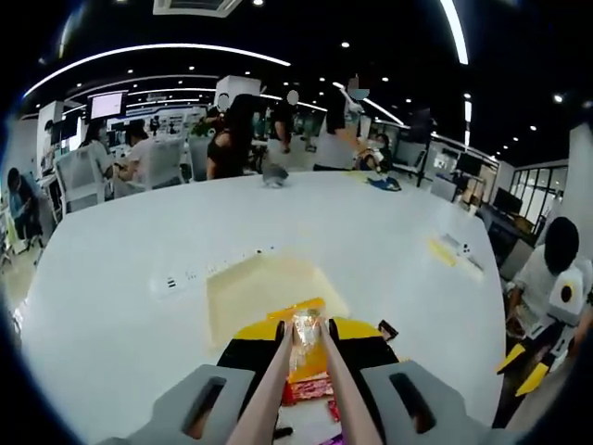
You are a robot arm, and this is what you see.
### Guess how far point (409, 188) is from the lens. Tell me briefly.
1.375 meters from the camera.

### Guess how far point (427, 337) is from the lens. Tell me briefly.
0.250 meters from the camera.

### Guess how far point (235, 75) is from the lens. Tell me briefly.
3.904 meters from the camera.

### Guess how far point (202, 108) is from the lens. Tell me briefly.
4.433 meters from the camera.

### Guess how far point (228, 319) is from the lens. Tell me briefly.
0.244 meters from the camera.

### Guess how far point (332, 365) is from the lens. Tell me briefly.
0.066 meters from the camera.

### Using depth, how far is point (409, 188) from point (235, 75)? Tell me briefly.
The distance is about 5.289 meters.

